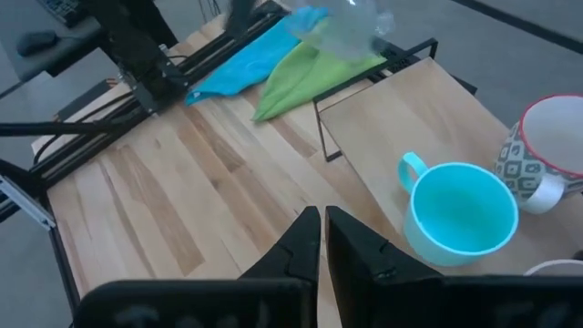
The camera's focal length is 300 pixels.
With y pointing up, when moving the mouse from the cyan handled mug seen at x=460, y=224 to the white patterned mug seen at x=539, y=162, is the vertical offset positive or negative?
positive
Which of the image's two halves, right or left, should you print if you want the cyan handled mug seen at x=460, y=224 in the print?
right
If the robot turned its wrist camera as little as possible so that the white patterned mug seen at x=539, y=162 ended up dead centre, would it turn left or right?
right
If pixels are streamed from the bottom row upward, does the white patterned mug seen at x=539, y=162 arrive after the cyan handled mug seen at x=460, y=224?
yes
